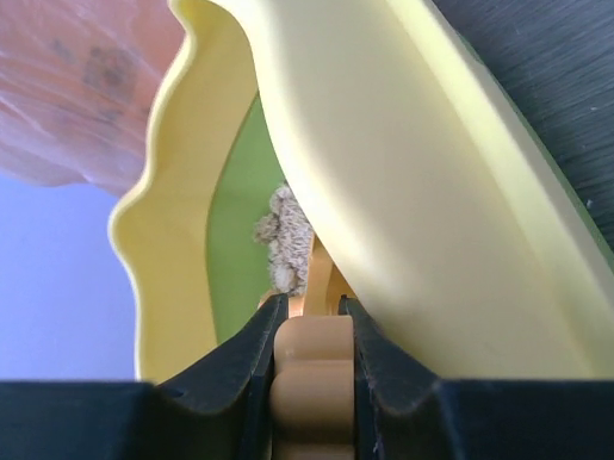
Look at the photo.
### Where along the depth axis is pixel column 401, row 225, counting from the camera? Use millimeters. Return JSON.
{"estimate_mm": 126}

### So which is further, pixel column 106, row 135 or pixel column 466, row 210? Return JSON.
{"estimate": "pixel column 106, row 135"}

### depth from camera for pixel column 70, row 1
Use millimeters. Return JSON.
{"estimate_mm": 255}

### How far would I have to move to get from pixel column 70, row 1 to pixel column 466, row 210 in a straight line? Use millimeters. Return JSON.
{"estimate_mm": 238}

### Work out how far pixel column 66, row 68 is from the camera's viewpoint. Use millimeters. Return JSON.
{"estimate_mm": 273}

### Order pixel column 210, row 445 and pixel column 75, row 87 by distance to the camera: which is closest? Return JSON.
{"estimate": "pixel column 210, row 445"}

